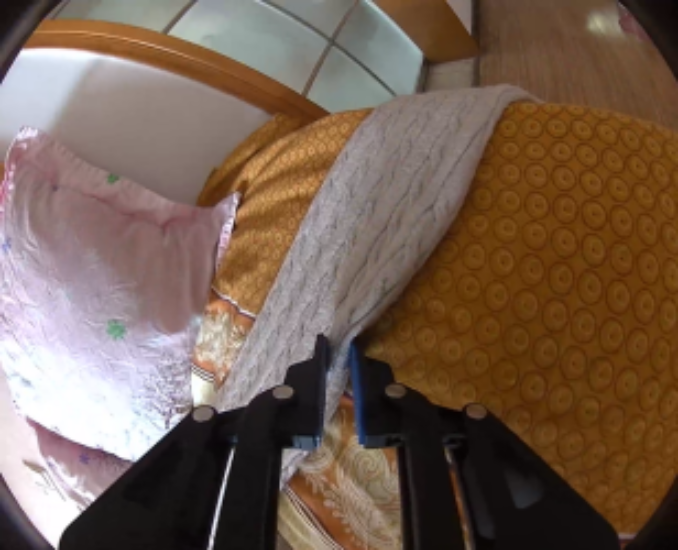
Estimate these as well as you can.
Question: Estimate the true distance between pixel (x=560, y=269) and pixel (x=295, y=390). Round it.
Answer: Between pixel (x=560, y=269) and pixel (x=295, y=390), the distance is 10cm.

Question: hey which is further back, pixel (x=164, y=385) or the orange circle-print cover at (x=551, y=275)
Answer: As for pixel (x=164, y=385) and the orange circle-print cover at (x=551, y=275), the farther away is pixel (x=164, y=385).

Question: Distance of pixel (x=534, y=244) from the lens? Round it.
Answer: The distance between the camera and pixel (x=534, y=244) comes out to 7cm.

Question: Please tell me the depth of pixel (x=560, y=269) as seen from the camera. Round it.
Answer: Pixel (x=560, y=269) lies at roughly 6cm from the camera.

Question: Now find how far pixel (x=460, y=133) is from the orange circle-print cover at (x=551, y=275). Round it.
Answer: Measured point to point, the orange circle-print cover at (x=551, y=275) and pixel (x=460, y=133) are 7cm apart.

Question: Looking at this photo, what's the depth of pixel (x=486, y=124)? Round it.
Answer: Pixel (x=486, y=124) appears at a camera distance of 8cm.

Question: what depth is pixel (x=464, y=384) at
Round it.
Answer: The depth at pixel (x=464, y=384) is 8cm.

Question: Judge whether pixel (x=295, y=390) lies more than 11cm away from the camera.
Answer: No.

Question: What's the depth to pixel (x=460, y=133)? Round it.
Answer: Pixel (x=460, y=133) sits 9cm from the camera.

